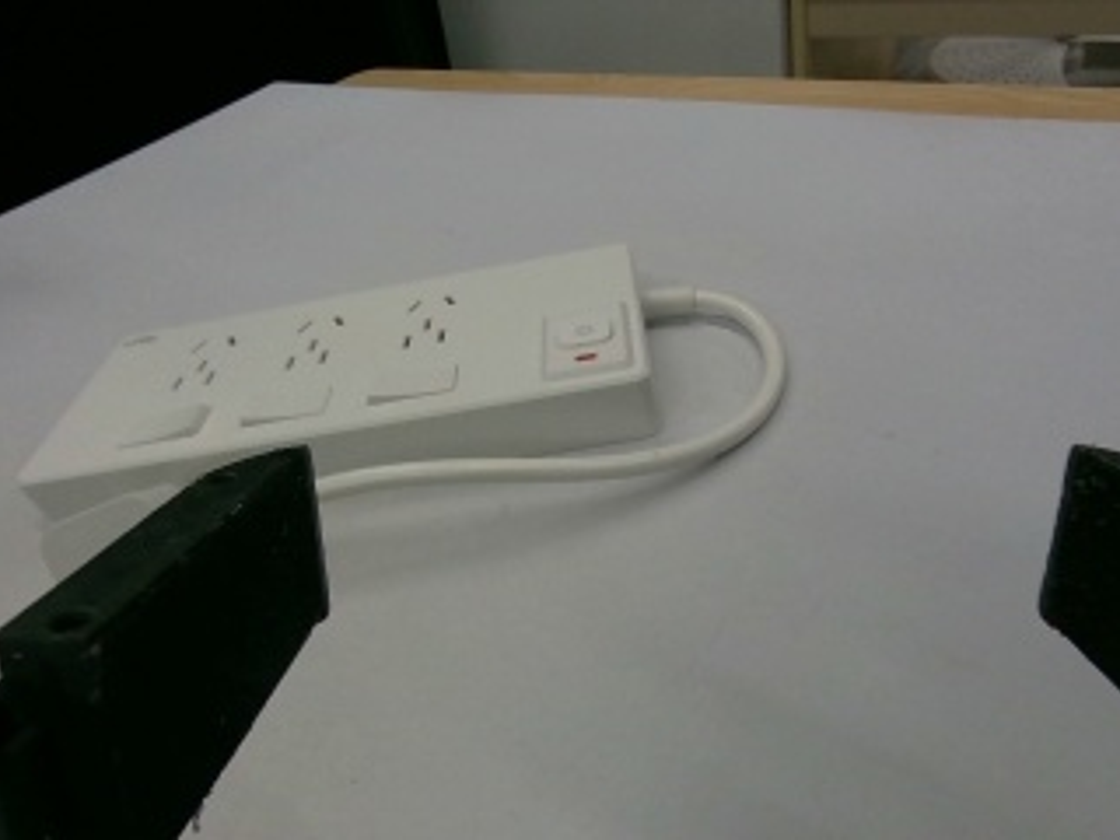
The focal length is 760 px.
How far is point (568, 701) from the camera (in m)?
0.181
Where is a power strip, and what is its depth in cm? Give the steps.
Location: (481, 362)
Endpoints: (41, 449), (640, 339)
Apparent span = sqrt((640 - 41)^2 + (449 - 339)^2) = 609 px
Physical span ≈ 21.0 cm
Distance = focal length * physical span / apparent span = 760 * 21.0 / 609 = 26.2 cm
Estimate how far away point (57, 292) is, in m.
0.418
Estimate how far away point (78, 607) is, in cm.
6.1
